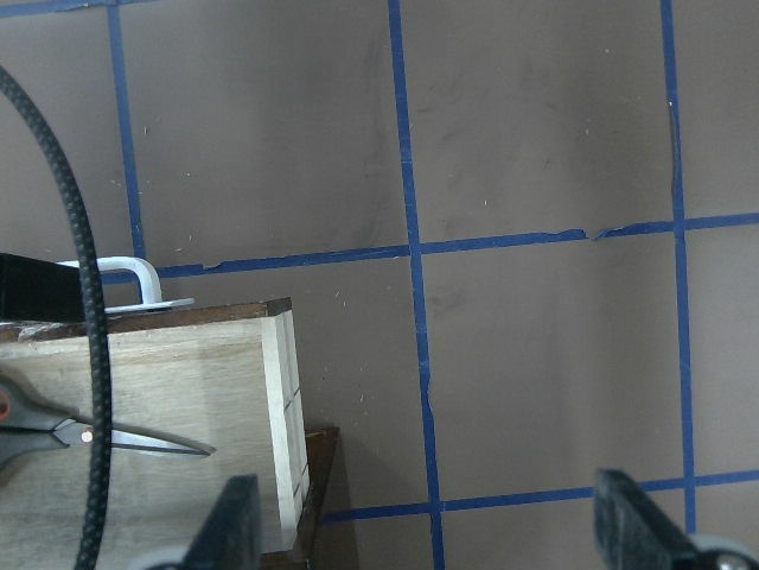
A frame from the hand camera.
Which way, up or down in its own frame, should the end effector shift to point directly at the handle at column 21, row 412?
down
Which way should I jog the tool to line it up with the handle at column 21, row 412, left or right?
left
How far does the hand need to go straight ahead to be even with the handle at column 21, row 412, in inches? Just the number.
6.2
